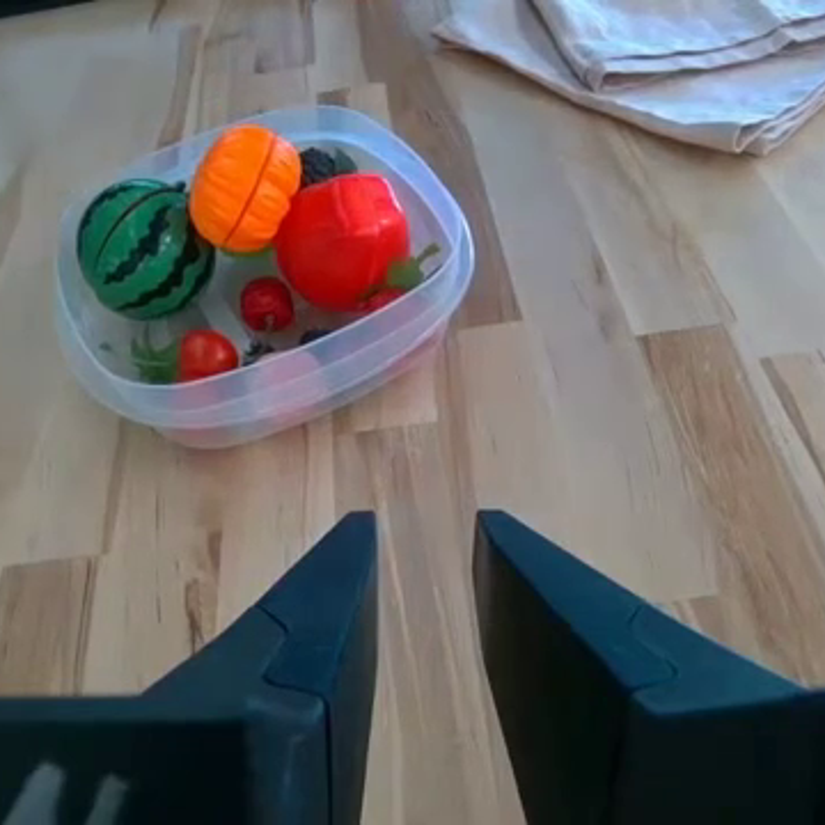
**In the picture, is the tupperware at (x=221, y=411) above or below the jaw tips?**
above

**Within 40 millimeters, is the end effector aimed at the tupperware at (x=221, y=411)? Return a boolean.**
false

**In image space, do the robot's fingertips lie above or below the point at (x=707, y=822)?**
above

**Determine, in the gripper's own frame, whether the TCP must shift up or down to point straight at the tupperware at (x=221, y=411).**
down

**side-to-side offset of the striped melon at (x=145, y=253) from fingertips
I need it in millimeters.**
100 millimeters left

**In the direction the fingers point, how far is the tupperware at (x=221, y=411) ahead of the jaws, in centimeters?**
approx. 15.4 centimeters

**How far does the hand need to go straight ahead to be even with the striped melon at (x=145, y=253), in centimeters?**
approx. 20.8 centimeters

